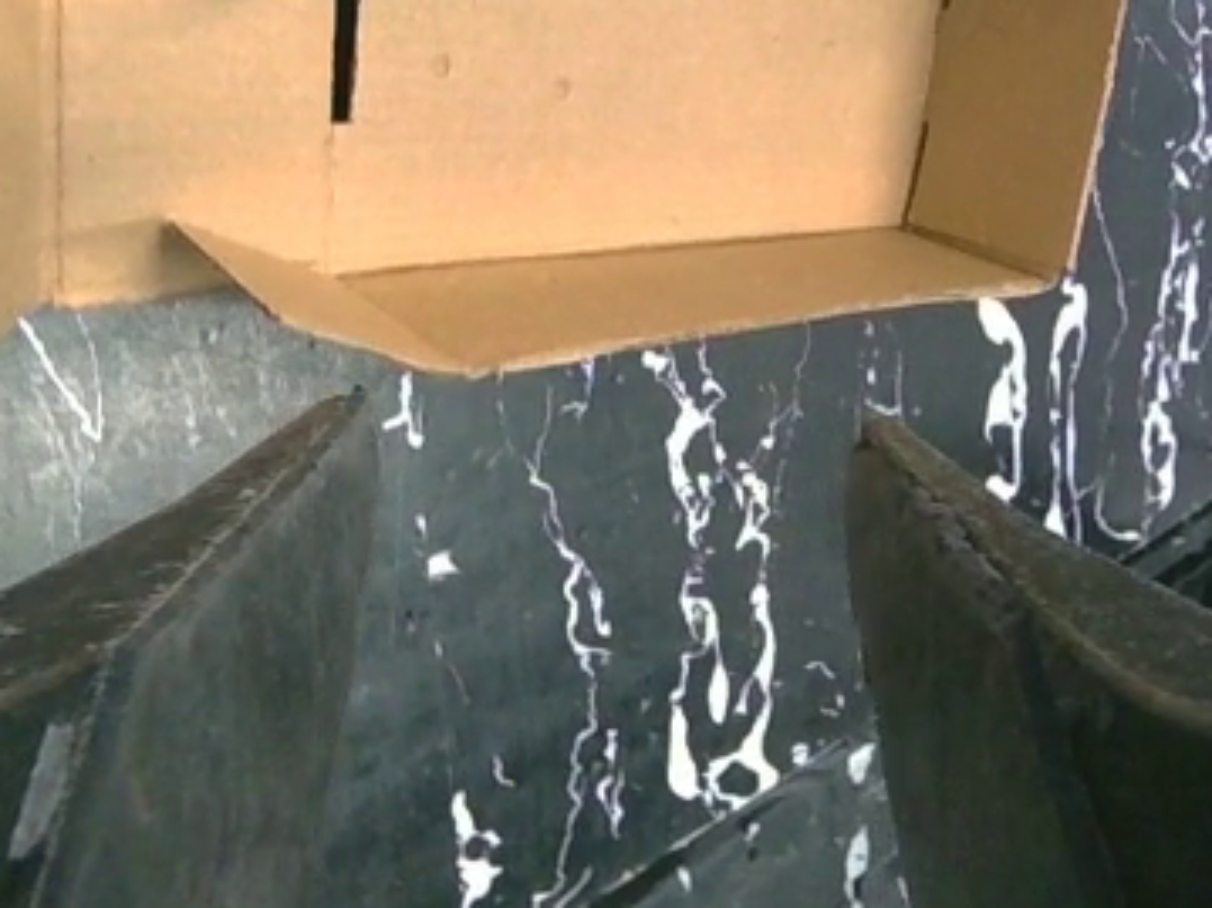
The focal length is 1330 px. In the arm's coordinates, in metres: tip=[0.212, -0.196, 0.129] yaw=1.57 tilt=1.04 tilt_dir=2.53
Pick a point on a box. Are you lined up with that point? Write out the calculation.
Box: pixel (693, 11)
Spot straight below the gripper: (156, 328)
Gap right in the image ~ 0.118 m
Gap up in the image ~ 0.062 m
Image right, in the arm's axes = (cos(yaw), sin(yaw)) = (cos(1.57), sin(1.57)) = (0.001, 1.000)
Image up, in the arm's axes = (-sin(yaw), cos(yaw)) = (-1.000, 0.001)
Move = gap right * image right + gap up * image up = 0.118 * (0.001, 1.000) + 0.062 * (-1.000, 0.001) = (-0.062, 0.118) m
Goal = tip + move = (0.212, -0.196) + (-0.062, 0.118) = (0.150, -0.078) m
Length of the move = sqrt((-0.062)**2 + 0.118**2) = 0.133 m
Lined up (within 0.02 m)? 0.133 >= 0.02, so no
